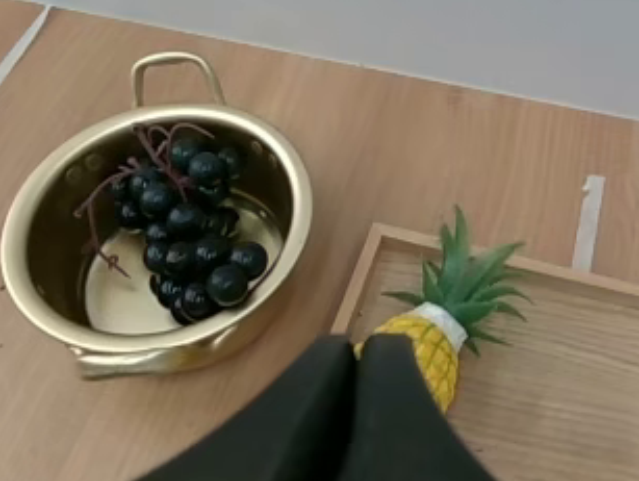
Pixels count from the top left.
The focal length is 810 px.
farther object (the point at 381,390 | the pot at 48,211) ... The pot at 48,211.
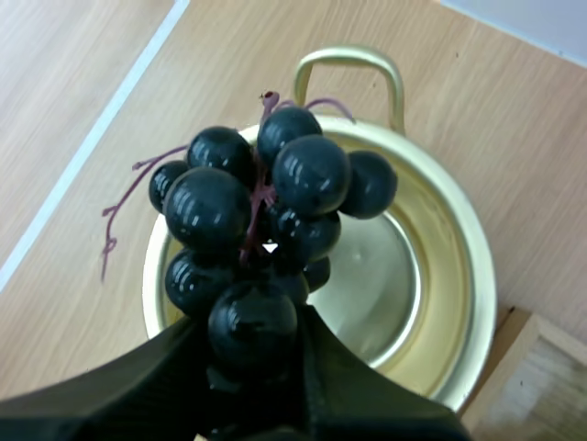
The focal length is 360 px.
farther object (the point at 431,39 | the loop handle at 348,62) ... The point at 431,39.
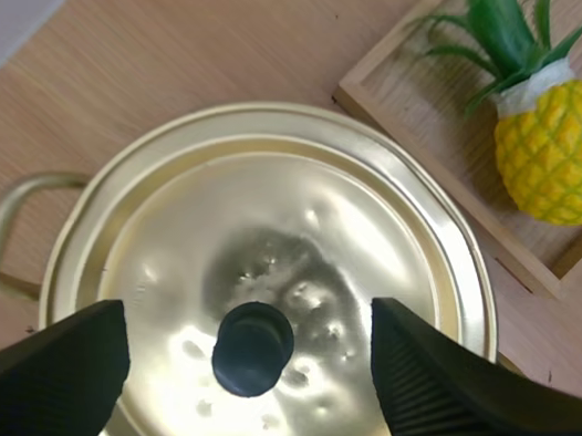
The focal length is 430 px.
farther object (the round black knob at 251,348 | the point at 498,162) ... The point at 498,162.
